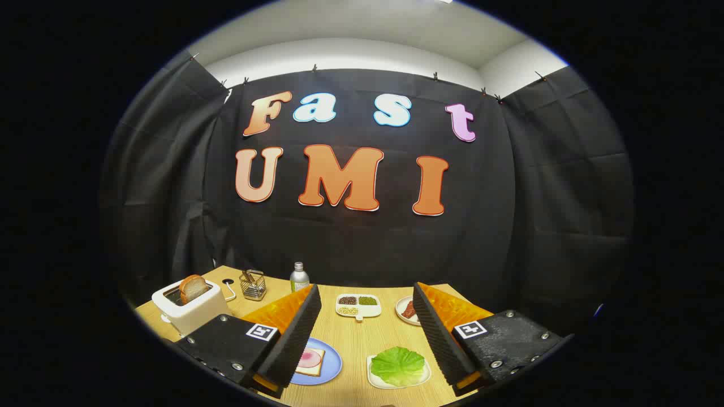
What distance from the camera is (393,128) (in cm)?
79.3

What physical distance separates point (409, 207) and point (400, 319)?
530 millimetres

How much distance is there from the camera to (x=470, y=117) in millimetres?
800

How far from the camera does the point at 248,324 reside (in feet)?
0.21

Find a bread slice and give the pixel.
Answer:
(193,288)

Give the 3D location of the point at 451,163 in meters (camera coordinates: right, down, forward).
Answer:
(0.407, -0.267, 0.806)

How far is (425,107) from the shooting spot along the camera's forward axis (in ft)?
2.60

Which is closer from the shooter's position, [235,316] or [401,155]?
[235,316]

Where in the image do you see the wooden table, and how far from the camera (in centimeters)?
(350,345), 37.5 centimeters

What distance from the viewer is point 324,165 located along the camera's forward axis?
31.18 inches

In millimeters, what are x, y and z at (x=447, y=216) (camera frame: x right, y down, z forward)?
(378, 30, 817)

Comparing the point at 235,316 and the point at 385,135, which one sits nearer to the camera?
the point at 235,316

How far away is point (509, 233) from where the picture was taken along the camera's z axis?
0.82 metres

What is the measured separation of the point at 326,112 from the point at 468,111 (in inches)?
31.28

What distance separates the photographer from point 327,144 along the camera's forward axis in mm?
791

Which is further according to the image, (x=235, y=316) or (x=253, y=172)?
(x=253, y=172)

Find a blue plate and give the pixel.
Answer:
(333,368)

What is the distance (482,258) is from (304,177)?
1.01m

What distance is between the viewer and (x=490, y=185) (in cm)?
81.2

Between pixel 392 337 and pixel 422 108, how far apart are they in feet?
3.67

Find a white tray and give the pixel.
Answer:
(375,379)
